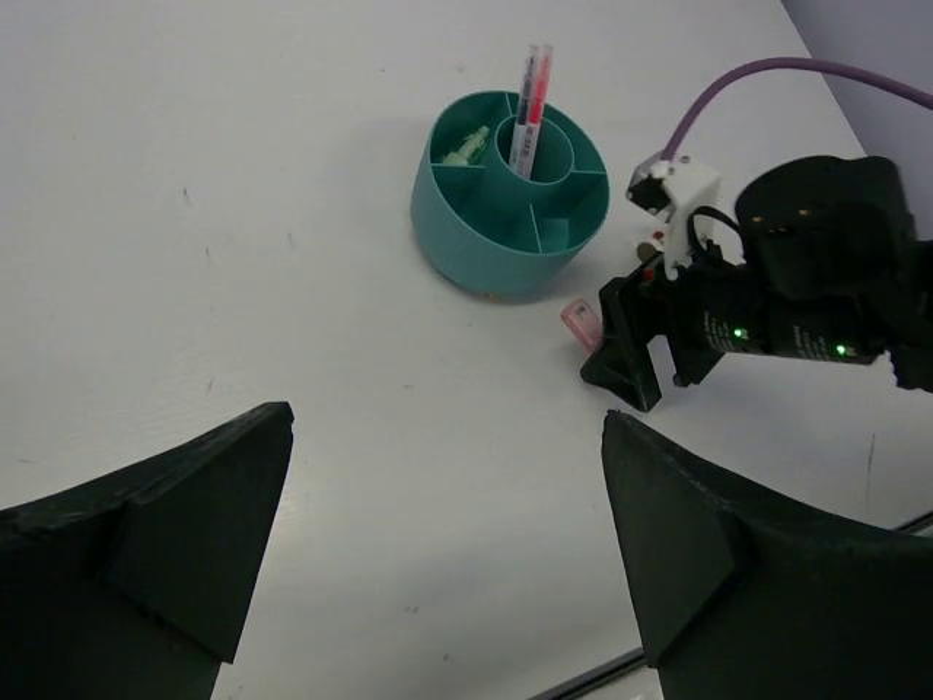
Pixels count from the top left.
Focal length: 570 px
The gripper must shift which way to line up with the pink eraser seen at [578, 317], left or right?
right
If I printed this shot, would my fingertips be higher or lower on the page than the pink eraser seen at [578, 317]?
lower
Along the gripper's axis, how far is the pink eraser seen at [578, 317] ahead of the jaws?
~26.3 cm
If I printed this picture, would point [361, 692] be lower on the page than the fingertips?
yes
